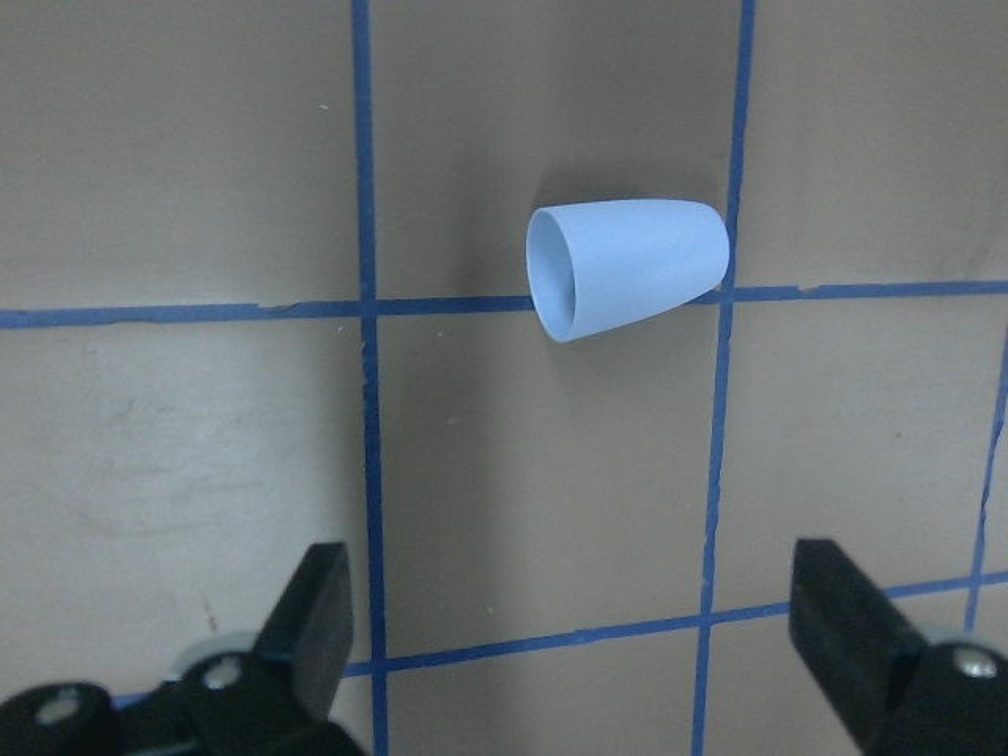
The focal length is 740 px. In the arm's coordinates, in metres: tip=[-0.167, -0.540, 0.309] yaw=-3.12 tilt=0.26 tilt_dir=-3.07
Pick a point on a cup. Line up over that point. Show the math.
Cup: at (610, 263)
Where the gripper would land: (417, 346)
Gap right in the picture ≈ 0.099 m
Gap up in the picture ≈ 0.051 m
Picture right, in the arm's axes = (cos(yaw), sin(yaw)) = (cos(-3.12), sin(-3.12)) = (-1.000, -0.022)
Picture up, in the arm's axes = (-sin(yaw), cos(yaw)) = (0.022, -1.000)
Move = gap right · picture right + gap up · picture up = 0.099 · (-1.000, -0.022) + 0.051 · (0.022, -1.000) = (-0.098, -0.053) m
Goal = tip + move = (-0.167, -0.540) + (-0.098, -0.053) = (-0.265, -0.593) m
Distance to move = √((-0.098)² + (-0.053)²) = 0.111 m
Lined up before moving (within 0.02 m)? 0.111 ≥ 0.02, so no
